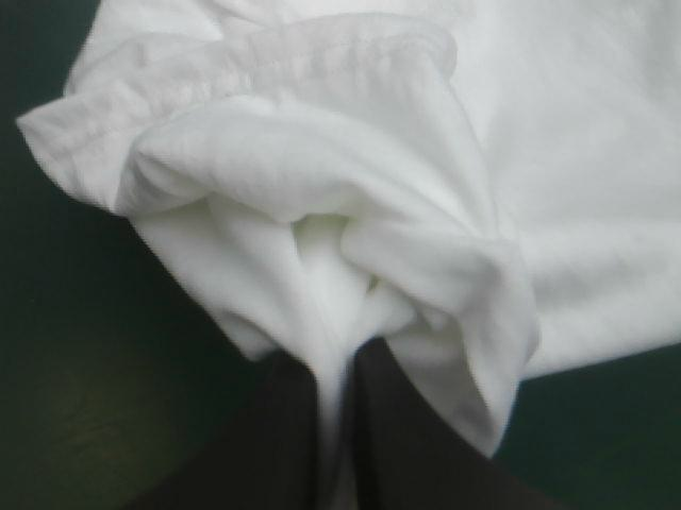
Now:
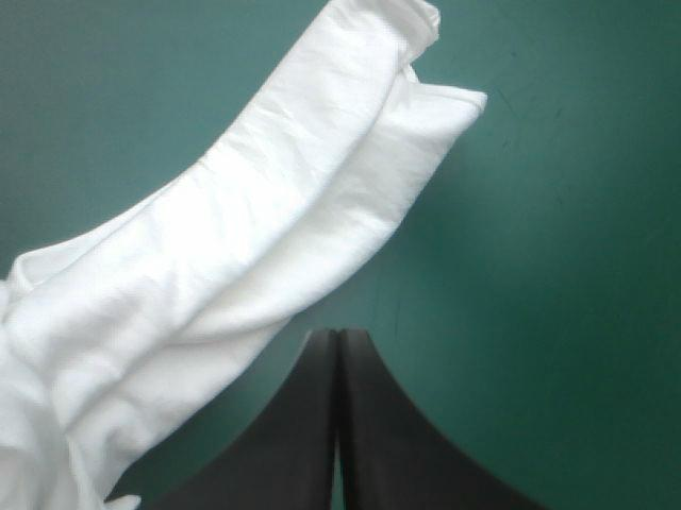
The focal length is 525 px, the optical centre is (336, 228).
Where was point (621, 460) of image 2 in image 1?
out of view
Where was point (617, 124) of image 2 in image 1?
out of view
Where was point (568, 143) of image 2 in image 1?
out of view
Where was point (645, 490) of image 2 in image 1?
out of view
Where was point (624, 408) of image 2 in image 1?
out of view
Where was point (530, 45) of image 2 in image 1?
out of view
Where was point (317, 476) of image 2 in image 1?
on the gripper
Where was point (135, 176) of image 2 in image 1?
out of view
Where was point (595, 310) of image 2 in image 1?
out of view
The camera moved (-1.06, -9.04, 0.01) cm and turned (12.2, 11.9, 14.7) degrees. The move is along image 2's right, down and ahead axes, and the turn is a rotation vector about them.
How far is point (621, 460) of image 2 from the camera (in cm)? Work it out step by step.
In image 1: out of view, so can't triangulate
Depth ≈ 32.1 cm
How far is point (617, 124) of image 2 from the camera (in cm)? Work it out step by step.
In image 1: out of view, so can't triangulate
Depth ≈ 39.2 cm
